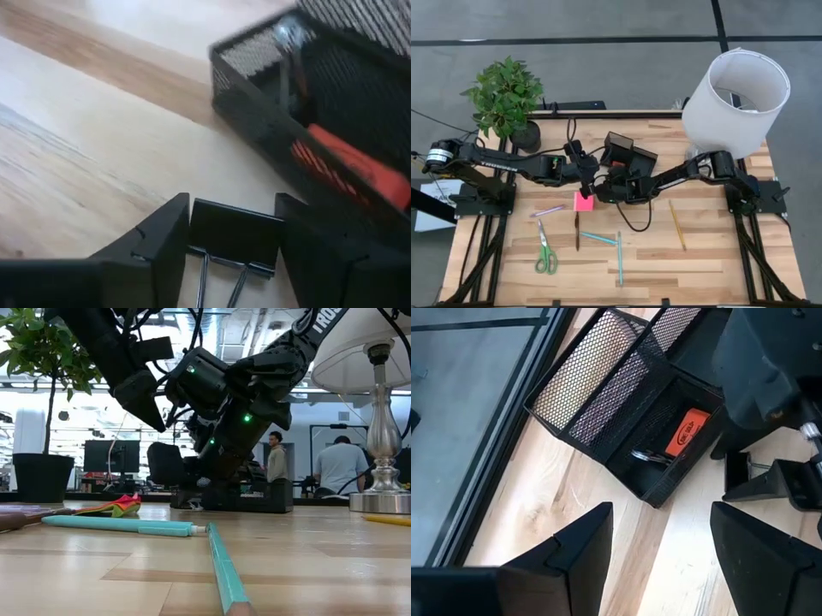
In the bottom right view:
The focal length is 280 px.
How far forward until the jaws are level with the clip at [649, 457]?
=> 144 mm.
